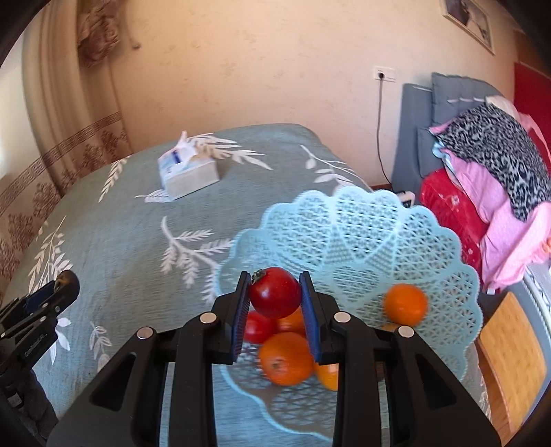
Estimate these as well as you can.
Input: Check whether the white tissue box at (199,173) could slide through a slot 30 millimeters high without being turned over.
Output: no
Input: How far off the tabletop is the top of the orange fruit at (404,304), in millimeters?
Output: approx. 46 millimeters
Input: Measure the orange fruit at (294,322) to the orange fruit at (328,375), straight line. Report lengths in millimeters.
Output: approx. 50 millimeters
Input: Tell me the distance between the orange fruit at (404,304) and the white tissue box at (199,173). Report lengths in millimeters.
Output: approx. 333 millimeters
